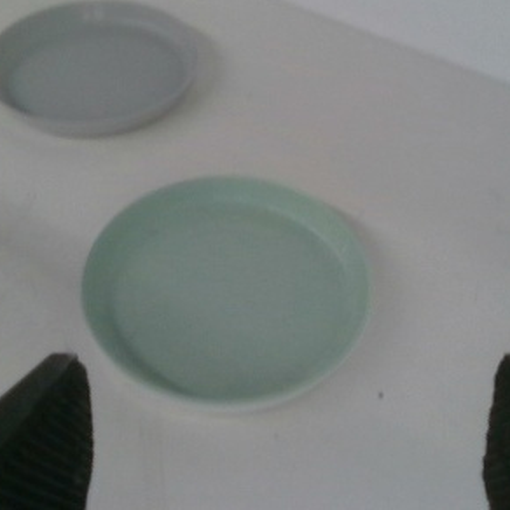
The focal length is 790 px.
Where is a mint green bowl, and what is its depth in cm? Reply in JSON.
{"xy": [226, 287], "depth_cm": 52.4}
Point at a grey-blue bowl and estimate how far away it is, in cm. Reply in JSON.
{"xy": [88, 65], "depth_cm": 70.8}
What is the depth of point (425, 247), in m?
0.554
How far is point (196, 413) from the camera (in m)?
0.463
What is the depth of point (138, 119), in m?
0.640
